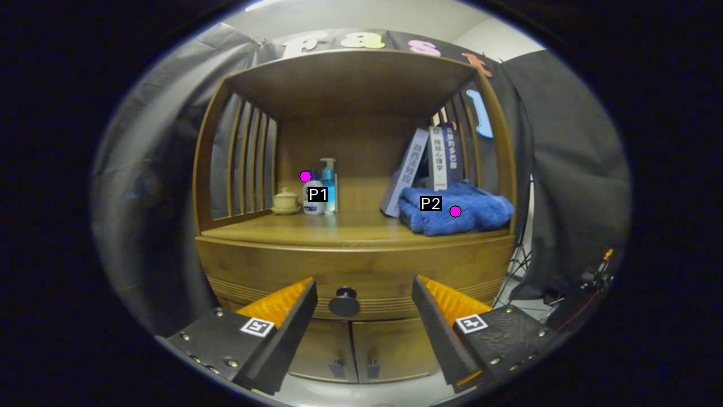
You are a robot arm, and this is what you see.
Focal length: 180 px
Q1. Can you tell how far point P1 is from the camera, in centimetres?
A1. 57.1

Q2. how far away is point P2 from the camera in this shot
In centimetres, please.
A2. 24.0

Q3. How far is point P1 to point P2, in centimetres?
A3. 48.0

